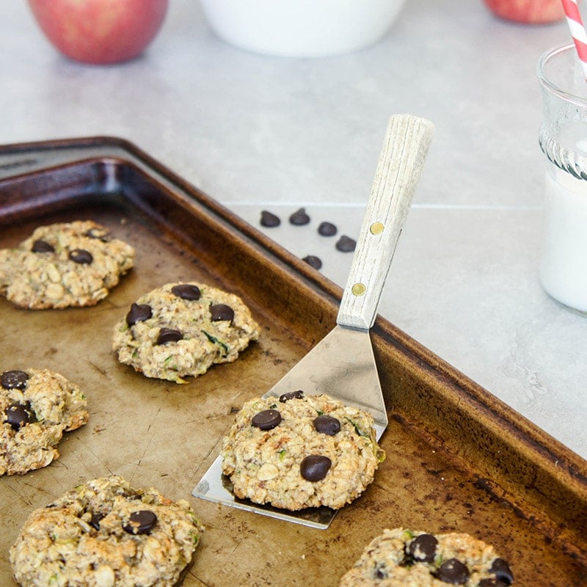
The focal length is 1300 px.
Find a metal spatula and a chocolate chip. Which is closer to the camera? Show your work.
Metal spatula: at (356, 308), depth ≈ 52.6 cm
Chocolate chip: at (453, 572), depth ≈ 44.8 cm
Comparison: 44.8 < 52.6
Closer: chocolate chip
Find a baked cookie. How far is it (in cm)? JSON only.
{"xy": [300, 451], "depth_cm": 49.3}
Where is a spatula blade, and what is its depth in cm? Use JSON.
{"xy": [340, 373], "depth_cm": 52.6}
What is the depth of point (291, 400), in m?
0.512
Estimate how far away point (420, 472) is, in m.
0.502
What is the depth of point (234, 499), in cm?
49.1
